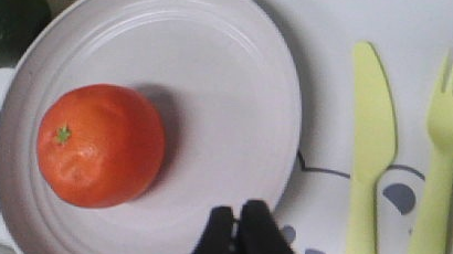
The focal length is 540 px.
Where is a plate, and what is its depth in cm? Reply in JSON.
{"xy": [179, 38], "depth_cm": 35.2}
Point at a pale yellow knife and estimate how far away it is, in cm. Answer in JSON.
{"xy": [376, 128], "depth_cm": 29.3}
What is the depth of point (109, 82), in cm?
35.7
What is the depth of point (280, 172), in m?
0.300
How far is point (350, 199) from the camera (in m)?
0.286
